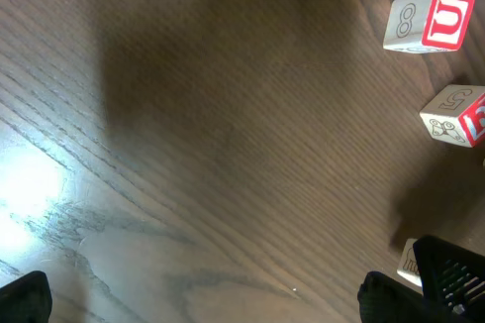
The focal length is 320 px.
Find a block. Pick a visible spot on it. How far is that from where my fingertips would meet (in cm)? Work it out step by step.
Where the fingertips would meet: at (199, 291), depth ≈ 9.5 cm
Block: at (462, 115), depth ≈ 21.1 cm
Forward = object depth - fingertip depth = 21.1 - 9.5 = 11.6 cm
Right of the fingertips ≈ 17.4 cm
Down from the fingertips ≈ -7.5 cm
Distance = √(forward² + right² + down²) = √(11.6² + 17.4² + (-7.5)²) = 22.2 cm
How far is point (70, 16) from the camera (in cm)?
16.7
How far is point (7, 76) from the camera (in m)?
0.168
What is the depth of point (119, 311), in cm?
22.8
